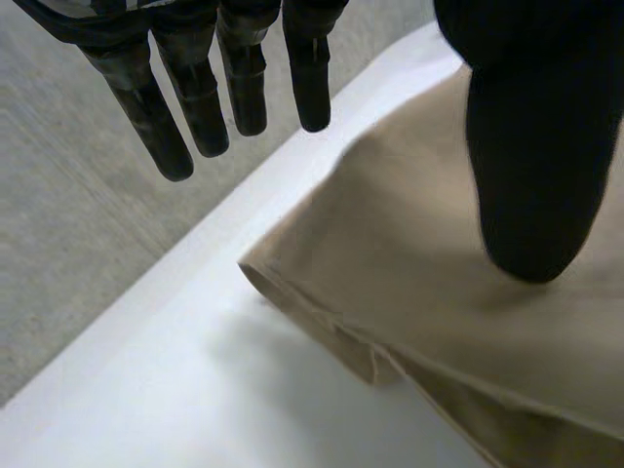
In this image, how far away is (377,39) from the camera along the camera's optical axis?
78.4 cm

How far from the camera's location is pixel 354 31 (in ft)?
2.447

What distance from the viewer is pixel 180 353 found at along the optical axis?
10.46 inches

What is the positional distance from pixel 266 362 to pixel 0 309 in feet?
1.288

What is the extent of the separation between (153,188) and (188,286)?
220 mm

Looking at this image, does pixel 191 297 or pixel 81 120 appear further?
pixel 81 120

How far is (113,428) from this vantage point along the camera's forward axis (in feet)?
0.790

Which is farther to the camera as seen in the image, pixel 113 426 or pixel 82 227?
pixel 82 227

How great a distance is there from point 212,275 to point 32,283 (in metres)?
0.252

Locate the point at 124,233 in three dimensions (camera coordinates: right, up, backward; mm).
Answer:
(-247, 5, -499)

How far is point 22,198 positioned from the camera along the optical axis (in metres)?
0.435

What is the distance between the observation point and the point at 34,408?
14.08 inches

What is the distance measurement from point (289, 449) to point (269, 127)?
21.74 inches

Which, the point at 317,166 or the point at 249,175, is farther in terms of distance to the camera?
the point at 249,175

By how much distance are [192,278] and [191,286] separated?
0.056ft

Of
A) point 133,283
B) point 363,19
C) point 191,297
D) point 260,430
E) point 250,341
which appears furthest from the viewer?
point 363,19

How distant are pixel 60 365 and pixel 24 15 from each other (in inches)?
15.69

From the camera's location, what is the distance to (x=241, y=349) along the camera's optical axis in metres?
0.226

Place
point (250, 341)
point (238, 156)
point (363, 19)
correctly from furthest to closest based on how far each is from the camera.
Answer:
point (363, 19) > point (238, 156) > point (250, 341)

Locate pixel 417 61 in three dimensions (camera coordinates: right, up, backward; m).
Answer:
(0.146, 0.244, -0.529)

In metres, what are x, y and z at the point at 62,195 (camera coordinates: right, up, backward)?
(-0.302, 0.051, -0.458)

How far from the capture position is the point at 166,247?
531 millimetres

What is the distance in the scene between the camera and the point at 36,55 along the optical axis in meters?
0.441
